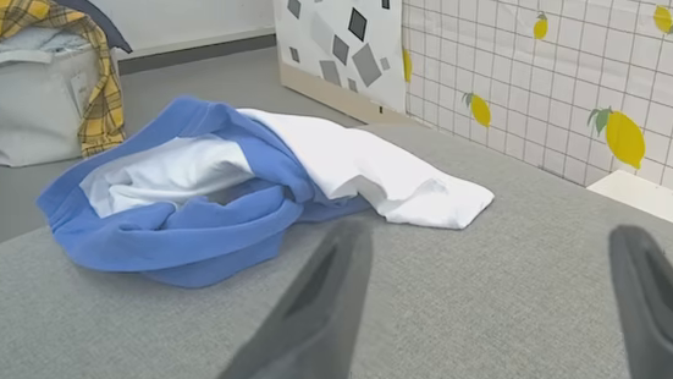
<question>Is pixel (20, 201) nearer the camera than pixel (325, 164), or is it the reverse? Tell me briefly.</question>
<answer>Pixel (325, 164), it seems.</answer>
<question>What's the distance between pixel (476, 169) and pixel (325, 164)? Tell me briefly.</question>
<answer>Somewhere around 18.2 cm.</answer>
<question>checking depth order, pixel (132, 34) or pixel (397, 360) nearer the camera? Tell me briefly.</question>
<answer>Pixel (397, 360) is closest.</answer>
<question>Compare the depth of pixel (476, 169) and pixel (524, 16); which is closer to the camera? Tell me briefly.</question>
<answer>That would be pixel (476, 169).</answer>
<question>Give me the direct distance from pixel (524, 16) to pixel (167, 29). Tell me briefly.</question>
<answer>I'd say 126.8 cm.</answer>
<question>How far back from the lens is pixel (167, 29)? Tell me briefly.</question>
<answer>Pixel (167, 29) sits about 198.9 cm away.</answer>
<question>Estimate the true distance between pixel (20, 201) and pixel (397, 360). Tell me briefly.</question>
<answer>Roughly 120.4 cm in a straight line.</answer>
